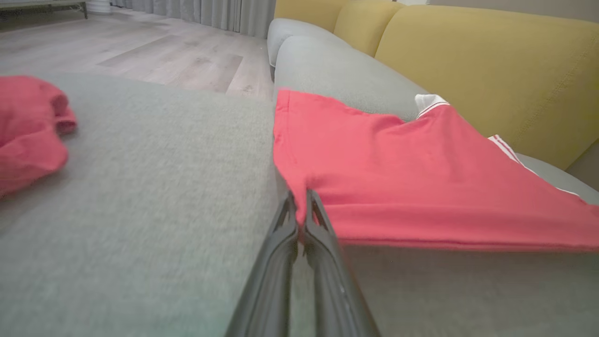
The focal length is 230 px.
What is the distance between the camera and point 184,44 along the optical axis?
1942 mm

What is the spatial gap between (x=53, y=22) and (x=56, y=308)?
9.099 ft

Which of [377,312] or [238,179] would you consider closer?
[377,312]

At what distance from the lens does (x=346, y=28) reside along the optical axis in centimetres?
202.5

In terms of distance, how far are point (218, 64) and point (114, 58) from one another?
2.098ft

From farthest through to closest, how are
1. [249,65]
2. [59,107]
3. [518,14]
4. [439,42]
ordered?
[249,65]
[439,42]
[518,14]
[59,107]

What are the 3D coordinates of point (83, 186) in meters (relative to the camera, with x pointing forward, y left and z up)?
(0.144, 0.141, -0.005)

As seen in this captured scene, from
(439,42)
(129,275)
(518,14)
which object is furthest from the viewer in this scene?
(439,42)

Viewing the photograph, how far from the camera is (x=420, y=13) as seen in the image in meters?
1.096

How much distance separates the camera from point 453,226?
0.159 metres

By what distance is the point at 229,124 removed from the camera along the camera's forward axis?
0.247 metres

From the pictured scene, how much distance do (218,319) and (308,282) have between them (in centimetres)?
4.9

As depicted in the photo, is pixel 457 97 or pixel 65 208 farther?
pixel 457 97

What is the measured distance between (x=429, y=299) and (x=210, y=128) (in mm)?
231

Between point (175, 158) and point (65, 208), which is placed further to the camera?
point (175, 158)

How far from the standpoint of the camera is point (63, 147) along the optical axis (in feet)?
0.466

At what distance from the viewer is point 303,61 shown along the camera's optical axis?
2.568 feet

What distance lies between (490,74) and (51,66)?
1891mm

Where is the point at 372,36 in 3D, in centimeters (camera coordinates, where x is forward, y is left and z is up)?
(149.2, -47.8, 94.1)

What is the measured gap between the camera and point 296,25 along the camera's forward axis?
1776 mm

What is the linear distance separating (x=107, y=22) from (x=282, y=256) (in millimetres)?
2965

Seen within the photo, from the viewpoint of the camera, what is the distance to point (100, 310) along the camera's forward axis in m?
0.099

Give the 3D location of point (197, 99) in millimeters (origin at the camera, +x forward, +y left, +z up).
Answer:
(288, 129, 100)
